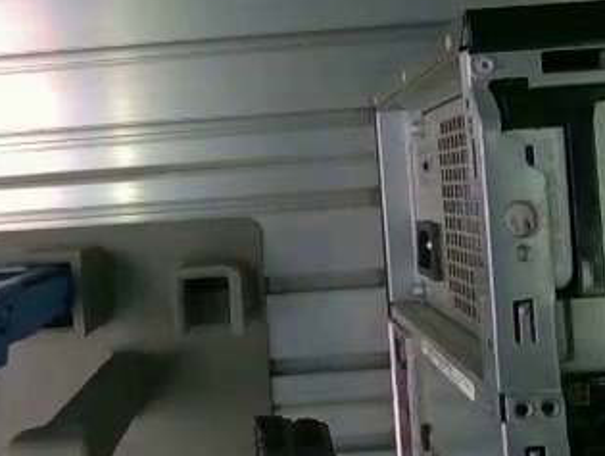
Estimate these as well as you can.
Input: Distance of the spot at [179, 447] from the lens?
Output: 14.7 in.
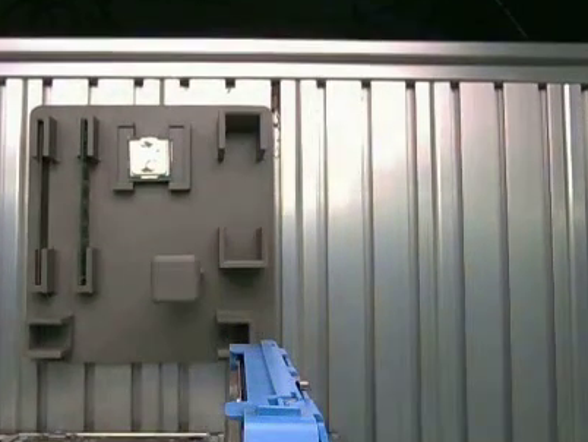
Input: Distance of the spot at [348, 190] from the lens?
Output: 20.3 in.
